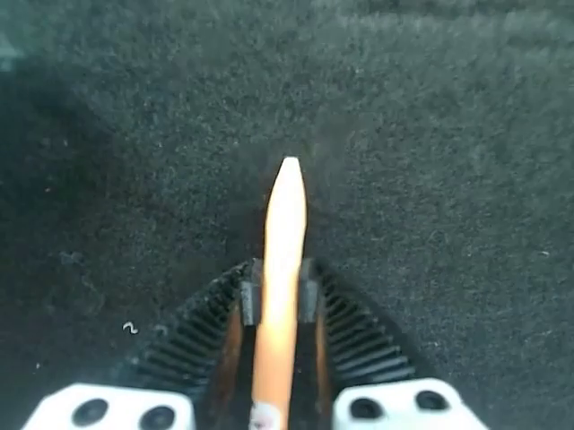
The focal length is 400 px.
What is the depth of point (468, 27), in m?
0.124
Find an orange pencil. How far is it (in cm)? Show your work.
Pixel: (282, 241)
Endpoints: (261, 292), (298, 295)
Size in the image = √((298 - 261)² + (295 - 292)²) = 37 px
True size ≈ 1.2 cm
Distance from the camera = focal length · true size / size in the image = 400 · 1.2 / 37 = 13.0 cm
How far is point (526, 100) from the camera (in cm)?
13.0
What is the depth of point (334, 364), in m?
0.089
